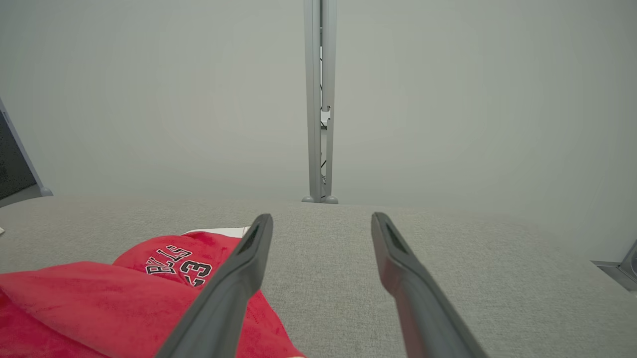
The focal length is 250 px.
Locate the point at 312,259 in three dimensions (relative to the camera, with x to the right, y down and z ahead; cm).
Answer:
(-0.7, 7.4, 29.1)

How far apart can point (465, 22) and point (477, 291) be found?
22.48 inches

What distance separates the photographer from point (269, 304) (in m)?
0.233

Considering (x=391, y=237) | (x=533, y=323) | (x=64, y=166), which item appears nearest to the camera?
(x=391, y=237)

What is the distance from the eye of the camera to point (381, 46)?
0.564 metres

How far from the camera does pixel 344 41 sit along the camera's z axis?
569 mm

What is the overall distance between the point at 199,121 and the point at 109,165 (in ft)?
1.209

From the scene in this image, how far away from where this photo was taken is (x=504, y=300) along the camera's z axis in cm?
24.5

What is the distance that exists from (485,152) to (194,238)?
0.701m

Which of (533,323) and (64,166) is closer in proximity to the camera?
(533,323)

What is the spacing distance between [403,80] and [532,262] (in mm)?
469

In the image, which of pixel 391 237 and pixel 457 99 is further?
pixel 457 99

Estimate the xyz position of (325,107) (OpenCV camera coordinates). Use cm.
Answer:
(1.7, -23.6, 64.2)

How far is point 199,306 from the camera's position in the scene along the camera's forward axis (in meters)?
0.063

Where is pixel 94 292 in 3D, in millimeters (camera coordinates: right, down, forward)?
(-180, 76, 190)

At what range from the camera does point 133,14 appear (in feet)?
1.896

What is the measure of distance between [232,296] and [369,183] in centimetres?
67.6

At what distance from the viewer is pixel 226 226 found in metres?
0.356

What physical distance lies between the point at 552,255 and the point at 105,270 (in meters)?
0.507

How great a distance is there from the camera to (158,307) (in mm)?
180

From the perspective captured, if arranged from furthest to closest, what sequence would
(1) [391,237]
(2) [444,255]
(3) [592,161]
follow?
(3) [592,161], (2) [444,255], (1) [391,237]

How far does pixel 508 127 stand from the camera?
23.70 inches

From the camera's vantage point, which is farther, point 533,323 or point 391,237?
point 533,323
